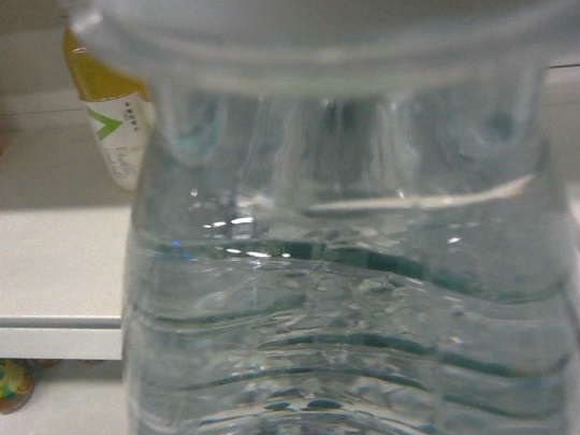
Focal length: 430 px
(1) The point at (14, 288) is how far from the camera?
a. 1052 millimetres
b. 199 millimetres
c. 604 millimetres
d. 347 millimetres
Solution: d
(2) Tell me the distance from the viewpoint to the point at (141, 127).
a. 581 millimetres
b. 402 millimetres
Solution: b
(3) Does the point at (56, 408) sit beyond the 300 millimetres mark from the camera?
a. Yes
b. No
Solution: a
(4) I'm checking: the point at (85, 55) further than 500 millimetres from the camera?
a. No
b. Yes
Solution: a
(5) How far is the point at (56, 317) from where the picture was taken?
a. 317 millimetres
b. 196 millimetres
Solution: a
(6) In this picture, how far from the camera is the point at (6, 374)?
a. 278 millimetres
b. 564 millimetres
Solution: b
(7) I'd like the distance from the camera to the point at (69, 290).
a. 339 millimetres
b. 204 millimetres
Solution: a
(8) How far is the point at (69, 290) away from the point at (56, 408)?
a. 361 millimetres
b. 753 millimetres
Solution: a
